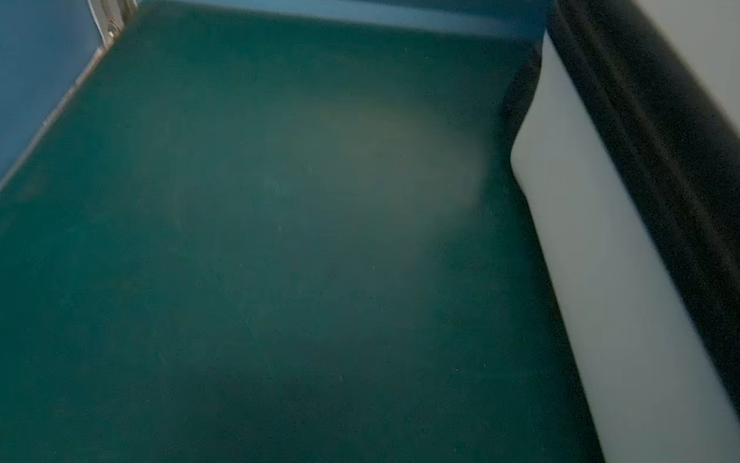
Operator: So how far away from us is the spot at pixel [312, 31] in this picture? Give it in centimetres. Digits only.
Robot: 37.6
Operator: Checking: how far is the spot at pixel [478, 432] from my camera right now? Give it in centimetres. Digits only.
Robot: 18.9
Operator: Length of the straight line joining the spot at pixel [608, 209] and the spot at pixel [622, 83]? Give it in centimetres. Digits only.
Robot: 4.8
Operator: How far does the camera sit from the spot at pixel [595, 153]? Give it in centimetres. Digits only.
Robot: 19.4
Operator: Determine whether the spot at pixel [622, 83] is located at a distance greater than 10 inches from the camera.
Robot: no
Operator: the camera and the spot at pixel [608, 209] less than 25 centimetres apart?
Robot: yes
